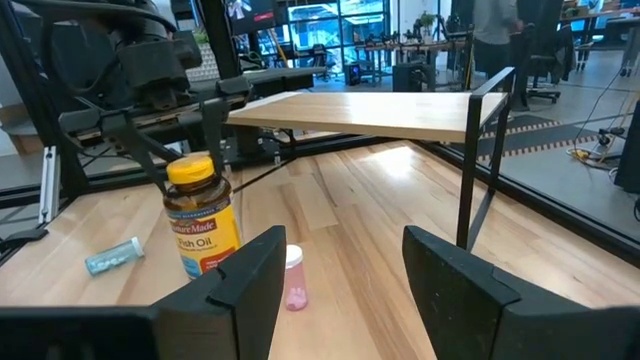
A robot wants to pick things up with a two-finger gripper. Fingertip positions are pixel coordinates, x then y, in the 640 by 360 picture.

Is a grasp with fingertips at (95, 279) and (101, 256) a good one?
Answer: Yes

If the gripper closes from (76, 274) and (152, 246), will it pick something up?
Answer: Yes

